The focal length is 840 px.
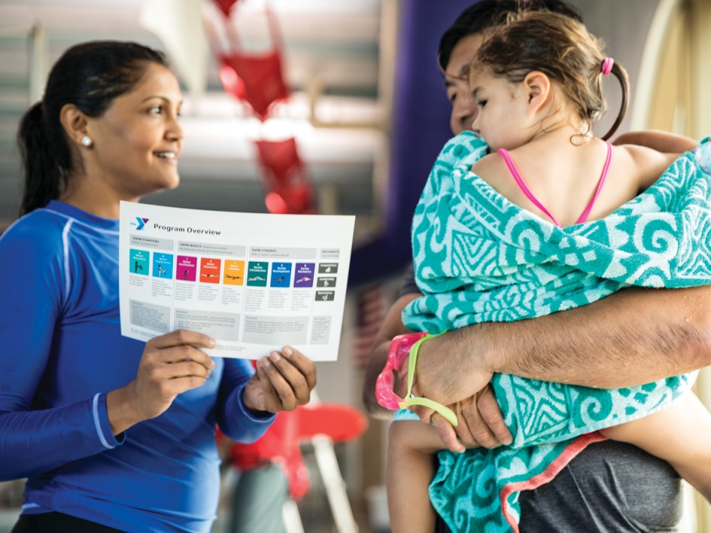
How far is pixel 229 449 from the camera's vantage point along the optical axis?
18.5 feet

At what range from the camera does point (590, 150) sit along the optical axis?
1339mm

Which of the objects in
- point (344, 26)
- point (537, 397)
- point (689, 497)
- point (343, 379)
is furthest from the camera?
point (343, 379)

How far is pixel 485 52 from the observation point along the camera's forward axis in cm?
140

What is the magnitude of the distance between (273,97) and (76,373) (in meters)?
3.69

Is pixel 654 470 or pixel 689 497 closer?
pixel 654 470

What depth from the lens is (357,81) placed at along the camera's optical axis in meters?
8.55

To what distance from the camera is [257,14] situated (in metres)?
6.94

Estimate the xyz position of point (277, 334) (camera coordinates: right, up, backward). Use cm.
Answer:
(-13, -12, -142)

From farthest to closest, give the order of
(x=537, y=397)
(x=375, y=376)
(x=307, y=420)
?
(x=307, y=420) → (x=375, y=376) → (x=537, y=397)

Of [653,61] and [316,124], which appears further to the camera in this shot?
[316,124]

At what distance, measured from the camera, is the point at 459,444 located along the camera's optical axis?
130 cm

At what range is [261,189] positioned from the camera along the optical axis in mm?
12172

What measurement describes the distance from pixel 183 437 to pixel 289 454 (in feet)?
11.5

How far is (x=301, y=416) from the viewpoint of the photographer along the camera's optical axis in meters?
6.08

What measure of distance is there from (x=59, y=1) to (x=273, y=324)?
20.3ft

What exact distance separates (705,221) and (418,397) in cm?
51

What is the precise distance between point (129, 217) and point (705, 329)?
36.0 inches

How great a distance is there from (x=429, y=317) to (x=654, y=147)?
1.74ft

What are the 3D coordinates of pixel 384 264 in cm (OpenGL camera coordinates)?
(37, 2, -1089)

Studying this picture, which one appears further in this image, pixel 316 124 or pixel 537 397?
pixel 316 124

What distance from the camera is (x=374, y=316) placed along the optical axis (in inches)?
491

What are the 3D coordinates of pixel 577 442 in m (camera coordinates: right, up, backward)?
(0.34, -0.27, -1.28)
